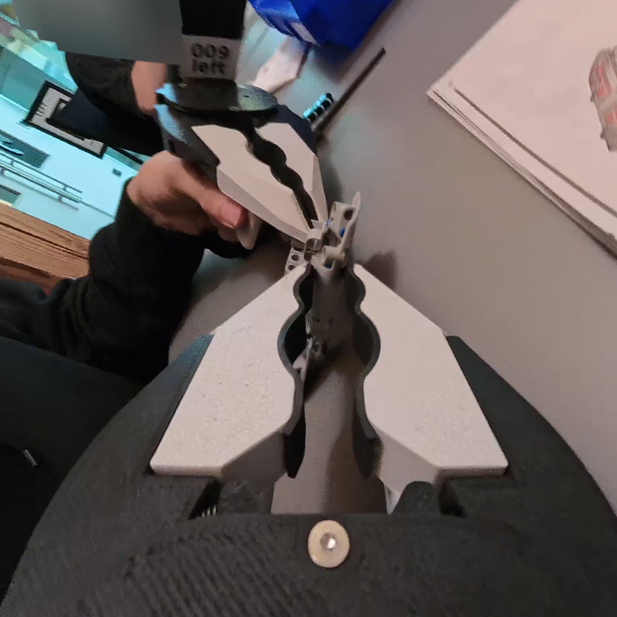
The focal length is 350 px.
- Compare the depth of pixel (298, 417) and pixel (218, 274). Which is farther?
- Pixel (218, 274)
- quick q: pixel (50, 252) farther from cam than pixel (127, 364)? (yes/no)
- Yes
- depth from camera for pixel (84, 469)
I need it in metres.
- About 0.066 metres
- Which one's further back, pixel (108, 326) or pixel (169, 95)?
- Pixel (108, 326)
- How much is the distance from pixel (84, 469) to pixel (127, 364)? I need it in metres.
- About 0.292 metres
